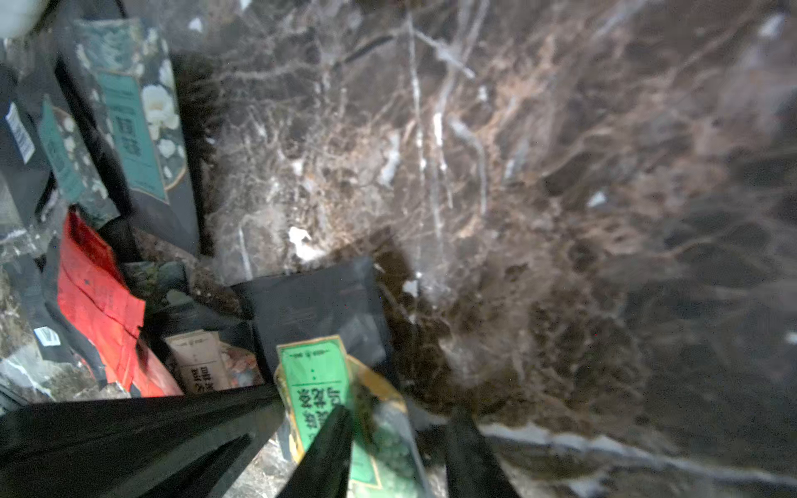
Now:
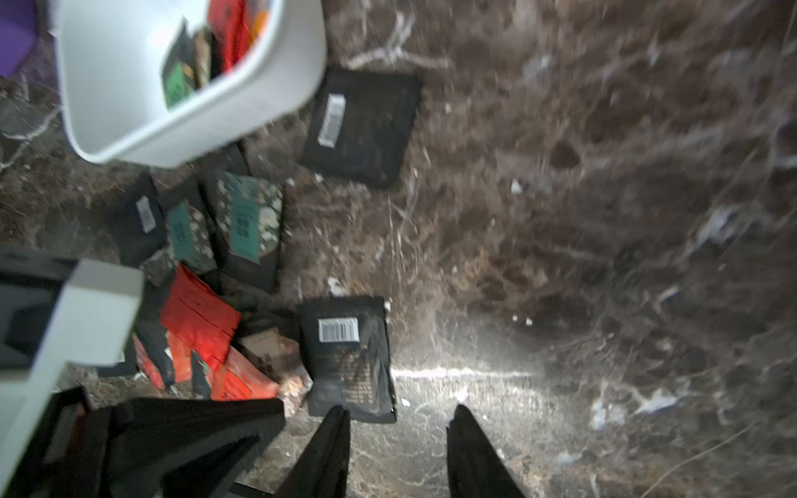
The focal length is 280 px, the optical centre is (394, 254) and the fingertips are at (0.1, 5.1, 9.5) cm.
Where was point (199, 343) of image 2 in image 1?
[101, 342]
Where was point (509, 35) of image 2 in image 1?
out of view
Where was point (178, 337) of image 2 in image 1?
[76, 327]
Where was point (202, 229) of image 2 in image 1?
[80, 148]
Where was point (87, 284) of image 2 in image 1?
out of view
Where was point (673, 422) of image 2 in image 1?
out of view
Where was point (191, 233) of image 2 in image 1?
[69, 157]
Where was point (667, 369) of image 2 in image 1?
out of view
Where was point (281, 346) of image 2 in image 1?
[224, 358]
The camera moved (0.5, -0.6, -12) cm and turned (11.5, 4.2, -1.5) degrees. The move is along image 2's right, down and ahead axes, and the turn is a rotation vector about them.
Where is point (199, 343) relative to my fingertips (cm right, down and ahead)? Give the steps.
Match in image 1: (101, 342)
Lens distortion: small
Without the rotation = (101, 342) rotated by (-11.5, -4.2, 1.5) degrees = (20, 411)
Parallax in x = 20 - 199 = -179 px
Pixels from centre = 20 - 394 = -374 px
Depth = (focal length * move right - pixels from centre * move ahead) / parallax = (280 * 0.5 - (-374) * (-12)) / (-179) = (140 - 4488) / (-179) = -4348 / (-179) = 24.3 cm
Right of the camera ≈ -17.0 cm
Down from the camera ≈ 7.2 cm
From the fingertips = (right, down, depth) - fingertips = (-17.0, 7.2, 24.3) - (0.1, 5.1, 9.5) = (-17.1, 2.1, 14.8) cm
Between the fingers? no
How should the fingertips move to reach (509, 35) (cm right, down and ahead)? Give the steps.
Match in image 1: out of view, so can't triangulate
Depth ≈ 17.6 cm
Right of the camera ≈ 7.2 cm
Down from the camera ≈ -12.9 cm
From the fingertips = (right, down, depth) - fingertips = (7.2, -12.9, 17.6) - (0.1, 5.1, 9.5) = (7.1, -18.0, 8.1) cm
Between the fingers? no
